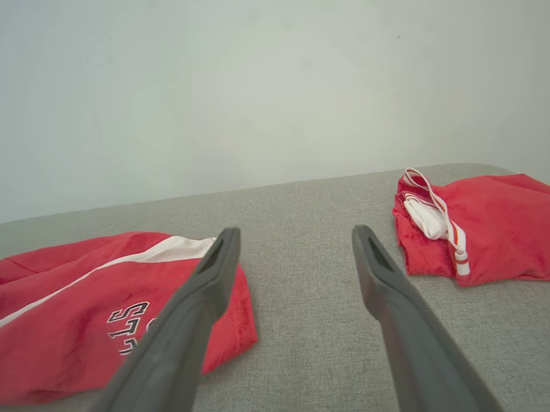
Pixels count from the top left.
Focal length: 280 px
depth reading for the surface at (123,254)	25.1 cm
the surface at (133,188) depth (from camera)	73.3 cm
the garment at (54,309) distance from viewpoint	20.7 cm
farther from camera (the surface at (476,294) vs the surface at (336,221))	the surface at (336,221)
